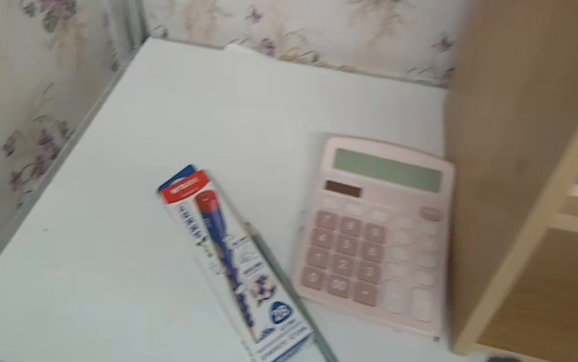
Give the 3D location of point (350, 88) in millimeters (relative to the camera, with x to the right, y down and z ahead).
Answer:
(72, -106, 579)

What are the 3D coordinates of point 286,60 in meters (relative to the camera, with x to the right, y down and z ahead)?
(-0.005, -0.155, 0.646)

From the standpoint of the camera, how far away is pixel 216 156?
51.4 cm

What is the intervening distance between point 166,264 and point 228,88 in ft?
0.74

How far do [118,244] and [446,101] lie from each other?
0.37 m

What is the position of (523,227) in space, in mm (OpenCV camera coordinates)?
(126, 22, 279)

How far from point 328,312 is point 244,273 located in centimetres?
7.5

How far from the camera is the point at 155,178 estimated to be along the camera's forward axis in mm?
496

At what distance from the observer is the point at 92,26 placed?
1.924ft

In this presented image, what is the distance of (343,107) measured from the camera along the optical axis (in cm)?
55.9

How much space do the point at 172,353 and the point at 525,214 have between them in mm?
274

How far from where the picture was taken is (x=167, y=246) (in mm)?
451

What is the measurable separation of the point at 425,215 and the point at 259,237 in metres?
0.15

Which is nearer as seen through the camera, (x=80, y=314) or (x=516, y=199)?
(x=516, y=199)

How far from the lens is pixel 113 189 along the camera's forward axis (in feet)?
1.60

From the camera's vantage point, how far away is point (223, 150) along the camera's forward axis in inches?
20.46

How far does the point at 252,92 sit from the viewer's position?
57.2cm

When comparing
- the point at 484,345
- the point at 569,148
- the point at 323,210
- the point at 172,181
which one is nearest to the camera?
the point at 569,148

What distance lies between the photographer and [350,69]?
0.63m

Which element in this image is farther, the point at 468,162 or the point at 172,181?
the point at 172,181

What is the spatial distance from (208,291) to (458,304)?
0.20 m

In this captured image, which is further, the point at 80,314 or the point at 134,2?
the point at 134,2

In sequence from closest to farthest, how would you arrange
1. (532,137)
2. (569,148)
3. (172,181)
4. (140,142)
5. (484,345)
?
1. (569,148)
2. (532,137)
3. (484,345)
4. (172,181)
5. (140,142)
